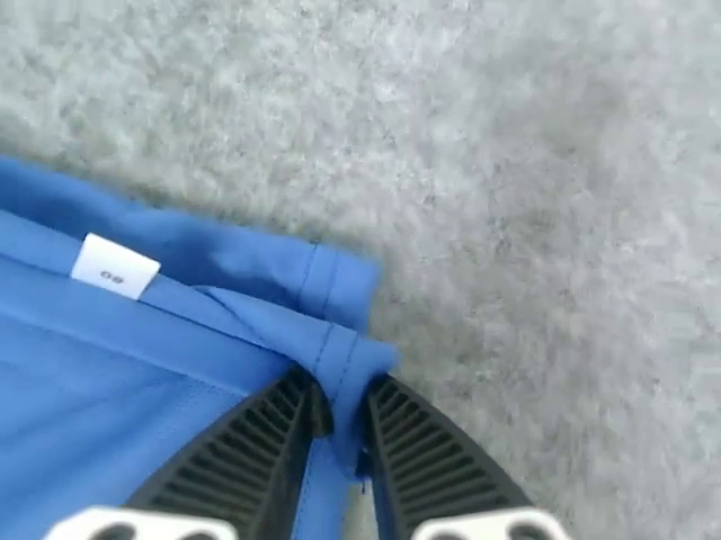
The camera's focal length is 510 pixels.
sensor-to-surface at (568, 215) distance	7 inches
the surface at (147, 317) distance to camera	5 inches
the surface at (60, 152) camera depth	5 inches
lens-to-surface at (464, 399) distance	6 inches
Euclidean the surface at (464, 399)–the surface at (521, 17)	5 inches
d(the surface at (147, 317), the surface at (553, 480))	5 inches
point-to-point distance the surface at (568, 215)–the surface at (60, 152)	6 inches
